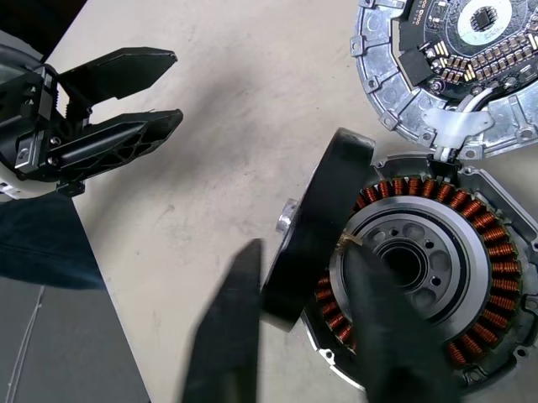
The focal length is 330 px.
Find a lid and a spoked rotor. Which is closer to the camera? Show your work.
Lid: at (453, 76), depth: about 11.2 cm
Spoked rotor: at (314, 222), depth: about 8.6 cm
Depths: 8.6 < 11.2
Answer: spoked rotor
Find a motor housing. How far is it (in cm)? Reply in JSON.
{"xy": [420, 278], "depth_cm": 11.5}
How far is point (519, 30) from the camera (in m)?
0.100
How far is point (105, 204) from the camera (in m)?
0.286
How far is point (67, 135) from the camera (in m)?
0.188
